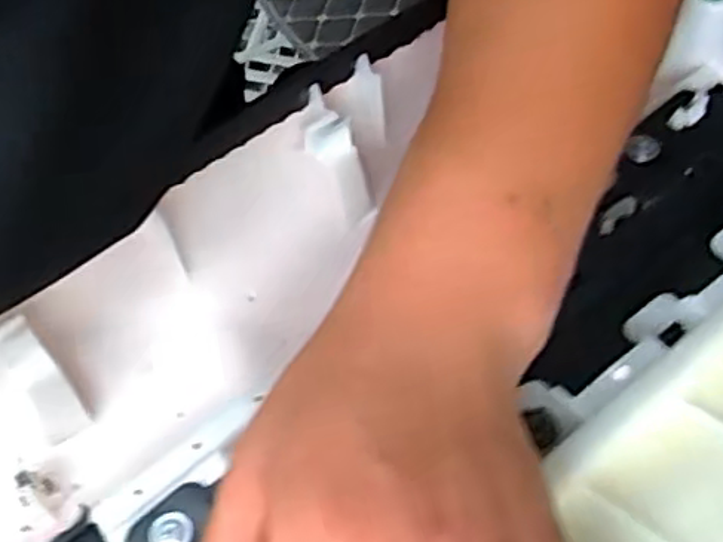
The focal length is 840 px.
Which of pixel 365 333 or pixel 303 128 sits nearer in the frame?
pixel 365 333

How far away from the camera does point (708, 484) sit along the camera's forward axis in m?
0.293

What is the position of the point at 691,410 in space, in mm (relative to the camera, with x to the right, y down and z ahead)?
(116, 48, 318)

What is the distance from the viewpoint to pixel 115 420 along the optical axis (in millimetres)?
318

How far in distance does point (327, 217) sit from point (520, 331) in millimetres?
116

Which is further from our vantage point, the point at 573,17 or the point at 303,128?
the point at 303,128

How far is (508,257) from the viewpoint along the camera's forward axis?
0.268 metres

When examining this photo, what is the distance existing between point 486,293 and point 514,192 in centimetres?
3.3

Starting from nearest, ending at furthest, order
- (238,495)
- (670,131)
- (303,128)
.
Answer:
(238,495)
(303,128)
(670,131)

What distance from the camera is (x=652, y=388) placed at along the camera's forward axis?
323 millimetres

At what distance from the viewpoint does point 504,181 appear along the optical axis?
0.268 metres

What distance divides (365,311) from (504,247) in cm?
4.9

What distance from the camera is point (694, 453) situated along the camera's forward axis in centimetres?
30.4

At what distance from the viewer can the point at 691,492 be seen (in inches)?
11.49

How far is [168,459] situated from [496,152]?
0.154 m

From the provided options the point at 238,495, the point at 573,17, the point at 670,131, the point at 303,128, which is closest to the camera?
the point at 238,495

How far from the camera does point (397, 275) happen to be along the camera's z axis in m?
0.260

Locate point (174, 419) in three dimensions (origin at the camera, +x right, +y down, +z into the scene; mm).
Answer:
(-73, 56, 326)

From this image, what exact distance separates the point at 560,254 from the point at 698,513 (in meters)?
0.091

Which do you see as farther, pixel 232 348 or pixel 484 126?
pixel 232 348

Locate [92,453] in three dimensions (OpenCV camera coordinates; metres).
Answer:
(-0.100, 0.066, 0.311)

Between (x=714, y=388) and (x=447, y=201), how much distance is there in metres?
0.131

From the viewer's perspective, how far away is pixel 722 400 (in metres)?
0.320
